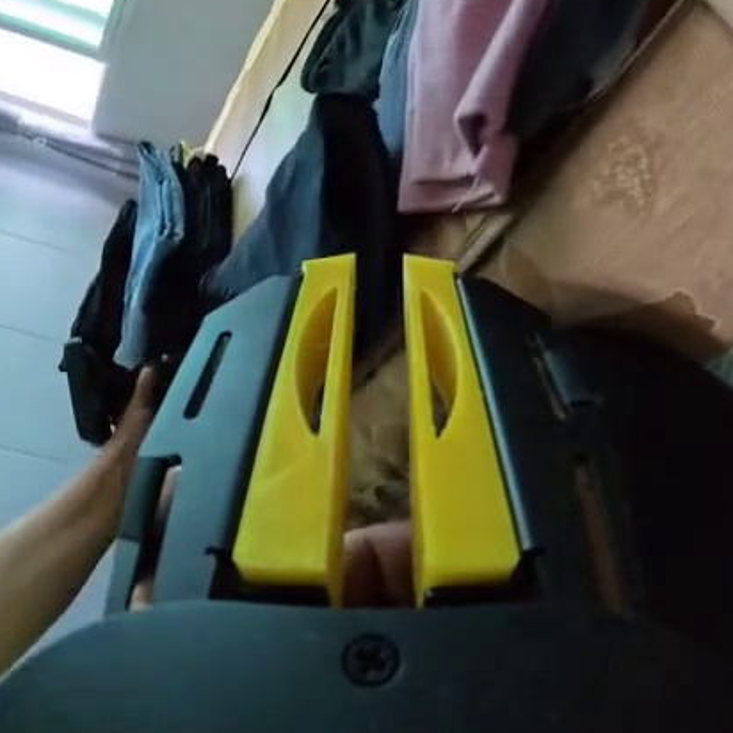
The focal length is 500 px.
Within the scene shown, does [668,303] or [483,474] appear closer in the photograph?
[483,474]

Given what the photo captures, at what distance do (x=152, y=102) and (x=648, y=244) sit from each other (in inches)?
95.57

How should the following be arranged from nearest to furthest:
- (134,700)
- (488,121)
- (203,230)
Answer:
(134,700) < (488,121) < (203,230)

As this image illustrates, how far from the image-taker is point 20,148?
210.4 cm

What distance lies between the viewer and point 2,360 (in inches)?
67.61

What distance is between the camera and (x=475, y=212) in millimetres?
235

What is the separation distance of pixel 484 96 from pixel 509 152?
0.030 metres

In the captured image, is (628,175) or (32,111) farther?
(32,111)

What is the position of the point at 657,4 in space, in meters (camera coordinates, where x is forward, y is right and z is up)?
(0.141, 0.116, 0.139)

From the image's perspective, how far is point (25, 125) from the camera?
201.1 cm

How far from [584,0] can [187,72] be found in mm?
2284

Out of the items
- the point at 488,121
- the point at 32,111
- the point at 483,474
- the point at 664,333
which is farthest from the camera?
the point at 32,111

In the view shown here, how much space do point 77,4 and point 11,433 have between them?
192.6 cm

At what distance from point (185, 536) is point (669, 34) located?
0.220 meters

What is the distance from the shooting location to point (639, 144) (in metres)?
0.170

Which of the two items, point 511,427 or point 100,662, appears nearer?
point 100,662

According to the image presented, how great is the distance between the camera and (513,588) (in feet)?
0.213

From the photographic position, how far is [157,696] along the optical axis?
0.048 m

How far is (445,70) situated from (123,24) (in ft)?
7.501

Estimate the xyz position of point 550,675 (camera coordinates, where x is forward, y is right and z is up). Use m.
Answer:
(0.048, 0.020, -0.035)

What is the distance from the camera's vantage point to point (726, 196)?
0.542 feet

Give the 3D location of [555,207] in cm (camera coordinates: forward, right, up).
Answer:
(20.0, 8.3, 6.8)

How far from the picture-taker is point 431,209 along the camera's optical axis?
0.852ft
